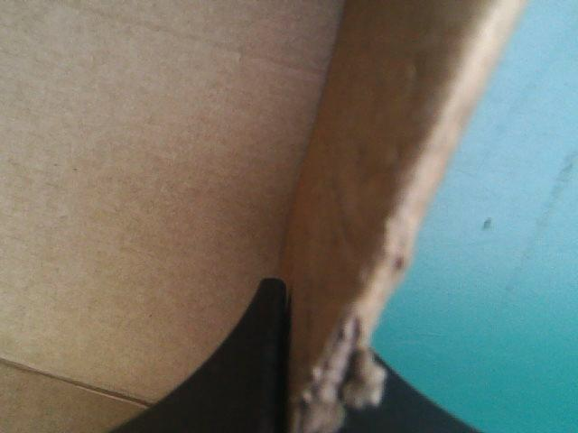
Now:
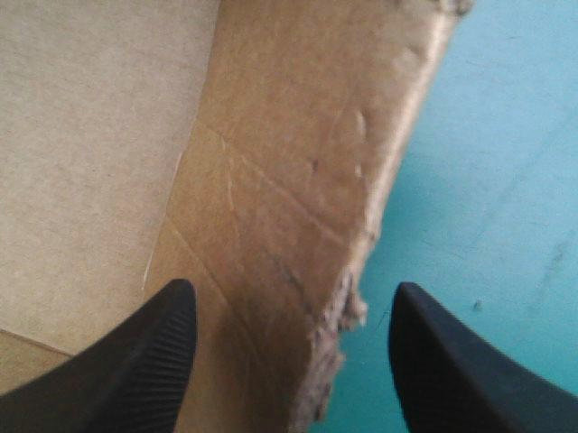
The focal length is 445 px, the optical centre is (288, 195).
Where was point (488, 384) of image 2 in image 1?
on the gripper
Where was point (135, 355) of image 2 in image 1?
on the gripper
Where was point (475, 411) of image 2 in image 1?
on the gripper
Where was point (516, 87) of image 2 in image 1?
out of view
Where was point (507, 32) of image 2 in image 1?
out of view
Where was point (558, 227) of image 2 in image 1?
[567, 137]
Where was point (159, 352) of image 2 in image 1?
on the gripper
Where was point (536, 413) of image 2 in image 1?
on the gripper
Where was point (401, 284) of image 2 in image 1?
on the gripper
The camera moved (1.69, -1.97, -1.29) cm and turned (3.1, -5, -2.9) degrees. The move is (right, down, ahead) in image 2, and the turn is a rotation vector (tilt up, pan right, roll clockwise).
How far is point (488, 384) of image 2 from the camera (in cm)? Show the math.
In image 1: it moves with the camera, so can't triangulate
Depth ≈ 7.4 cm
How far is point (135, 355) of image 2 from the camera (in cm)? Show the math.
In image 1: it moves with the camera, so can't triangulate
Depth ≈ 8.1 cm
